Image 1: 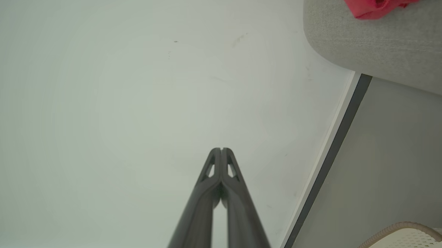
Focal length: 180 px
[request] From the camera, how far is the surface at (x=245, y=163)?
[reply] 680 millimetres
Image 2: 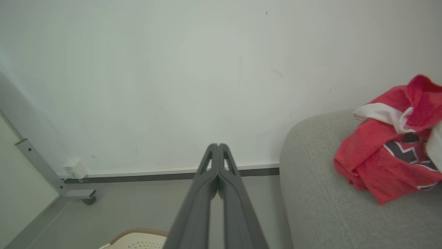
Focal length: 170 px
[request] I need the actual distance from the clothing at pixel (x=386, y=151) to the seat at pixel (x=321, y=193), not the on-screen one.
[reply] 111 millimetres
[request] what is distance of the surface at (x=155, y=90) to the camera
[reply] 623 millimetres
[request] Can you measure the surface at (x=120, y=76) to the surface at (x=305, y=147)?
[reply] 648 millimetres
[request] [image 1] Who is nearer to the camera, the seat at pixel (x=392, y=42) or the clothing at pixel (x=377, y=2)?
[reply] the clothing
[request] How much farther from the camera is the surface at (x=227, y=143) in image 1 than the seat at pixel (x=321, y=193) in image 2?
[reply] 371 millimetres
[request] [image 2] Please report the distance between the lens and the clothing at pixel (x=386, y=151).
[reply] 195 millimetres
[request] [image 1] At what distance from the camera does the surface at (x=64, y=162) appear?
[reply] 634 millimetres
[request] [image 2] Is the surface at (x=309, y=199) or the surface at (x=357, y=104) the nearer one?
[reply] the surface at (x=309, y=199)
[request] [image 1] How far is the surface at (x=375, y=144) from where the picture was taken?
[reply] 534 millimetres
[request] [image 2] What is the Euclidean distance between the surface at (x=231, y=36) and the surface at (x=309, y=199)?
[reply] 472 millimetres
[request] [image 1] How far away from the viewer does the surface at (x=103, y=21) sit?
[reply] 478 millimetres
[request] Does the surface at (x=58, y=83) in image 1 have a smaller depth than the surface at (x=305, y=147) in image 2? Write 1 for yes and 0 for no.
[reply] 0
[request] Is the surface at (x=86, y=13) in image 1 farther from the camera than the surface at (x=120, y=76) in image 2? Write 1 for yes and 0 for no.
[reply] 0
